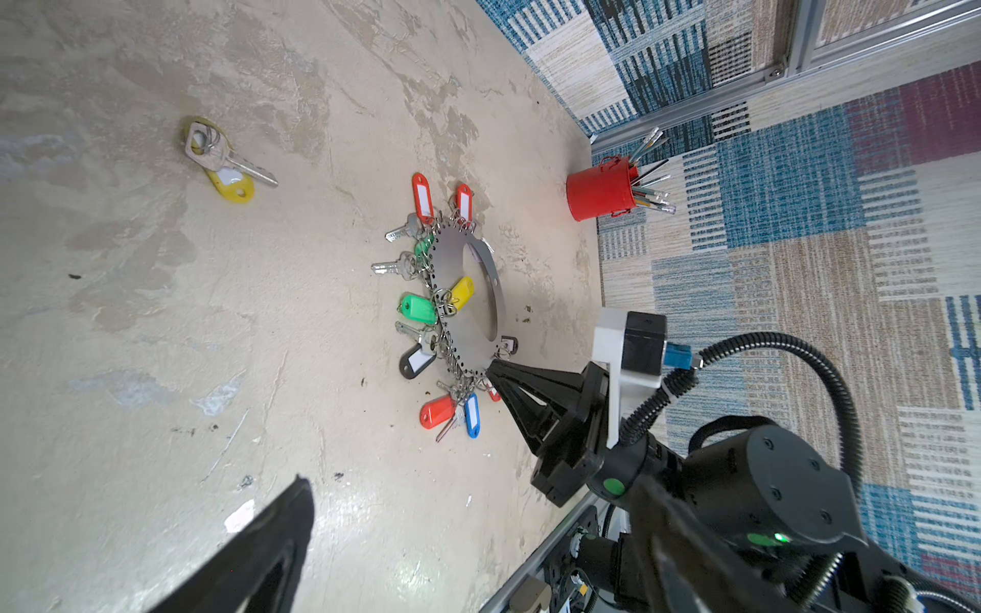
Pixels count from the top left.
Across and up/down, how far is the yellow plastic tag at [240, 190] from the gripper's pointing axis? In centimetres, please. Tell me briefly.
You'd move 14.5 cm to the left and 4.5 cm up.
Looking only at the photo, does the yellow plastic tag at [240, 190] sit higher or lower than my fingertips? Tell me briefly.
The yellow plastic tag at [240, 190] is higher in the photo.
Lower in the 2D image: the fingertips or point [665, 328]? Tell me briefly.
In the 2D image, the fingertips appear lower than point [665, 328].
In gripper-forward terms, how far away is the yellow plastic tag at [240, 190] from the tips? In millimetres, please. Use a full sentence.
The gripper's remaining advance to be level with the yellow plastic tag at [240, 190] is 166 mm.
